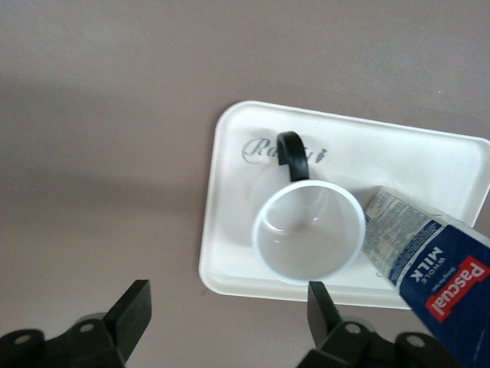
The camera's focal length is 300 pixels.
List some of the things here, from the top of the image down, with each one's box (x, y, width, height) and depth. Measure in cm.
white tray: [199, 101, 291, 208], 32.6 cm
white mug: [251, 132, 114, 152], 32.9 cm
blue milk carton: [363, 188, 127, 180], 21.4 cm

